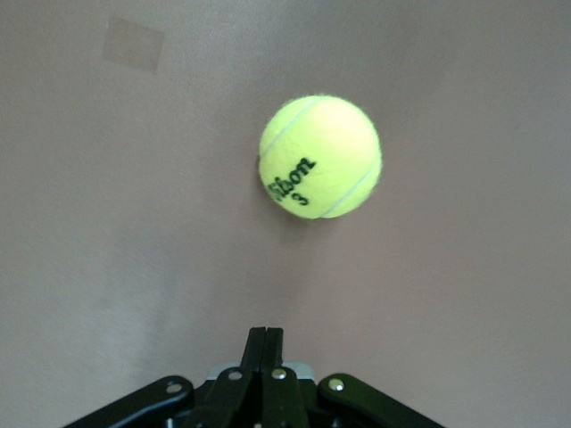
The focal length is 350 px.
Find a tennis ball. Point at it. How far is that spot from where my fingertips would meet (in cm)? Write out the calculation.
Where the fingertips would meet: pixel (266, 348), depth ≈ 16.4 cm
Tennis ball: pixel (319, 146), depth ≈ 16.5 cm
Ahead = object depth − fingertip depth = 16.5 − 16.4 = 0.1 cm
Right of the fingertips ≈ 2.5 cm
Down from the fingertips ≈ -9.6 cm
Straight-line distance = √(ahead² + right² + down²) = √(0.1² + 2.5² + (-9.6)²) = 9.9 cm
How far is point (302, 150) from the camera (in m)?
0.167
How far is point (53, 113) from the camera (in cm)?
19.7
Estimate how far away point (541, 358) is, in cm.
29.8
